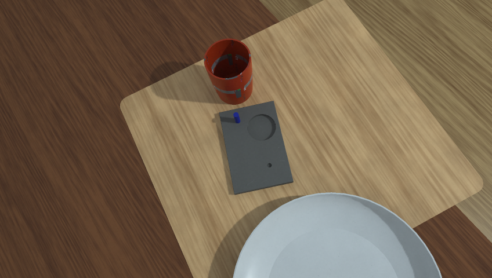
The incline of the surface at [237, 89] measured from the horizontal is 88 deg.
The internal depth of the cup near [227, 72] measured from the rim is 3 inches.
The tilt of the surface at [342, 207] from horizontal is 29 deg.
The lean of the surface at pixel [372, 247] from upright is 89 deg.
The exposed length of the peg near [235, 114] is 1 inch.
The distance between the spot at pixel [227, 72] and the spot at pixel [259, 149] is 5 inches.
